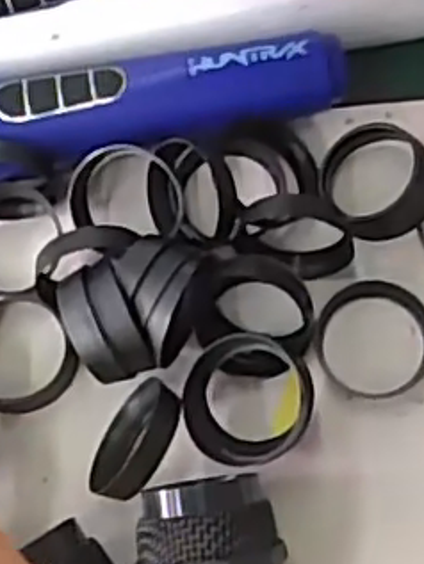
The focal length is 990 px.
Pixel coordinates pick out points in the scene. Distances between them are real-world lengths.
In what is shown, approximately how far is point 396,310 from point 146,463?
0.111 meters

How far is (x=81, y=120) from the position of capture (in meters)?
0.373

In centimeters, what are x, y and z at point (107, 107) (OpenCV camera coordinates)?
(-3.9, -6.6, 37.3)

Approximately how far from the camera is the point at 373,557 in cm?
34.4

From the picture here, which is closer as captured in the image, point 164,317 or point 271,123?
point 164,317

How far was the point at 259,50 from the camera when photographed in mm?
376

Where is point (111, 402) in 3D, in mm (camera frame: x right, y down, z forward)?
(-37, 45, 366)

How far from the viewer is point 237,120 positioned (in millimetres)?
381

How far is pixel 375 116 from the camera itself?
0.400m

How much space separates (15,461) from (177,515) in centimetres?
8.3

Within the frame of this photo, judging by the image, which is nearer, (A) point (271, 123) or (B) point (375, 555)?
(B) point (375, 555)

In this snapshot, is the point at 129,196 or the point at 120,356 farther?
the point at 129,196

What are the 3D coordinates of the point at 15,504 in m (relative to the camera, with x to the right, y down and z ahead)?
(-0.070, 0.080, 0.358)

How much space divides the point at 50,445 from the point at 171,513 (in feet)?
0.242

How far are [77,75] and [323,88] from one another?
0.094 meters

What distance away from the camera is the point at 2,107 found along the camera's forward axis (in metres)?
0.373

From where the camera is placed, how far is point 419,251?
1.228 ft

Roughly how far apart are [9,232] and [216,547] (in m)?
0.158

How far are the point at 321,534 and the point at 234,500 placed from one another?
0.051 meters

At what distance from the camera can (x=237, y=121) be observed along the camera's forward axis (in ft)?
1.253

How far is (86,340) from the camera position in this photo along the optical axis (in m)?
0.344
